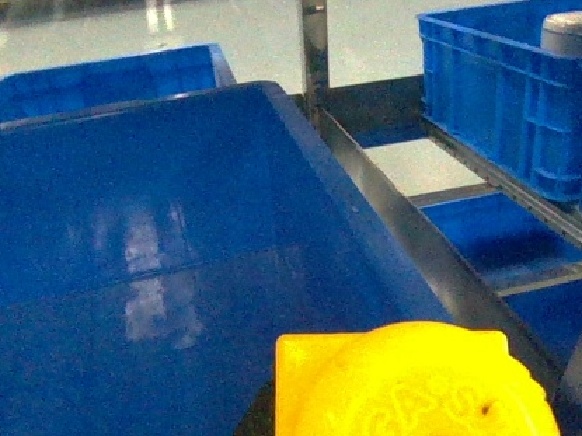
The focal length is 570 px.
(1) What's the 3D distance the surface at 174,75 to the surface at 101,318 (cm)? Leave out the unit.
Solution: 50.3
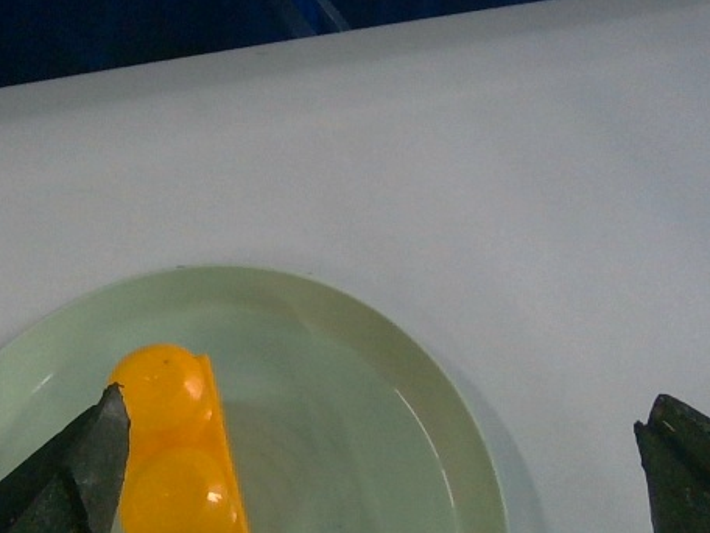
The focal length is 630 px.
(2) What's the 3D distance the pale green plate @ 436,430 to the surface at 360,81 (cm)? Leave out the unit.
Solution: 21.2
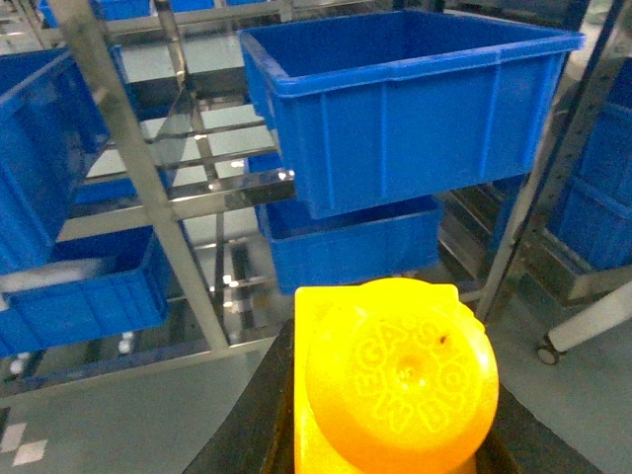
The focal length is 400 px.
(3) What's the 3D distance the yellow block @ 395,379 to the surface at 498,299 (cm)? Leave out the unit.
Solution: 116.1
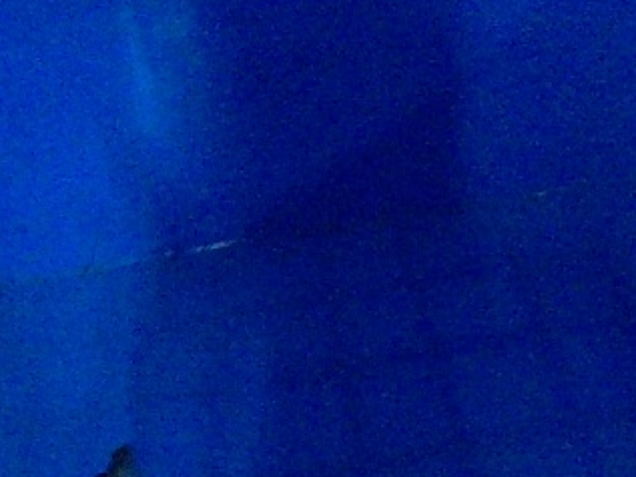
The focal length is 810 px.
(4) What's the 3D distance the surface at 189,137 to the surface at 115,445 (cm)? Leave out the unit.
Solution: 9.8
